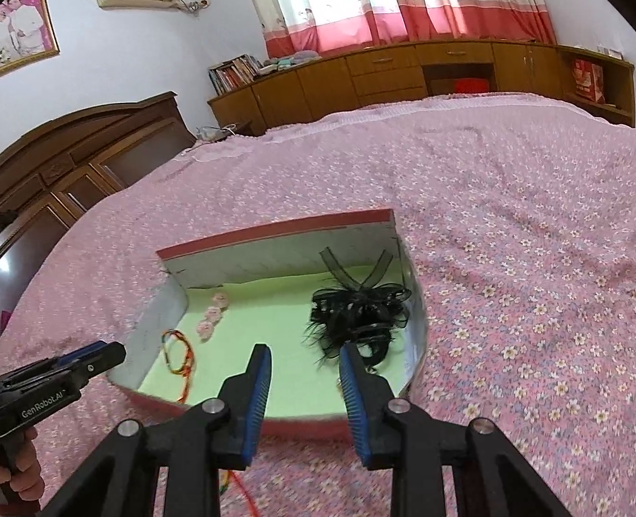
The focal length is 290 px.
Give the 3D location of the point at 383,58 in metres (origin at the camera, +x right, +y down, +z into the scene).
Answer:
(0.480, -1.415, 1.646)

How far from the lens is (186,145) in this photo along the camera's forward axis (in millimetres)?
1538

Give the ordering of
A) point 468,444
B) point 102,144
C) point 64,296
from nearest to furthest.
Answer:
point 468,444
point 64,296
point 102,144

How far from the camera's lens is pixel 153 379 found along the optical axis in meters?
0.254

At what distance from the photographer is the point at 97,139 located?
103.4 cm

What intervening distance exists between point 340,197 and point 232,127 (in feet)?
5.870

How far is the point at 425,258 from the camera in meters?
0.279

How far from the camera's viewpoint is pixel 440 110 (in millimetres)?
785

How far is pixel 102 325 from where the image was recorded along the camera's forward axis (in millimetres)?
359

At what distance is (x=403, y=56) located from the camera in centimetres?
160.5

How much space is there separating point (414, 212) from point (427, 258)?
0.246 ft

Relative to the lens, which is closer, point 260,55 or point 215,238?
point 215,238

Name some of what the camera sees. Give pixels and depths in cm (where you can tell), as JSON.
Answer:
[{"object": "green liner", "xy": [265, 329], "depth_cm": 27.4}, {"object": "red cord", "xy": [251, 503]}, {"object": "dark headboard", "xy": [44, 179]}, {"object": "pink flower hair clip", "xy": [211, 313], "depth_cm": 29.9}]

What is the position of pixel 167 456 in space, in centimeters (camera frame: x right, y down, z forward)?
(-4.1, 5.3, 5.7)

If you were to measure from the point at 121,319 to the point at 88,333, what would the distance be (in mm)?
89

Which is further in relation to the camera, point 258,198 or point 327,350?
point 258,198

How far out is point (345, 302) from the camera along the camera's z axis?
0.726 ft

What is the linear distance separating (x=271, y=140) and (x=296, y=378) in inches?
39.56
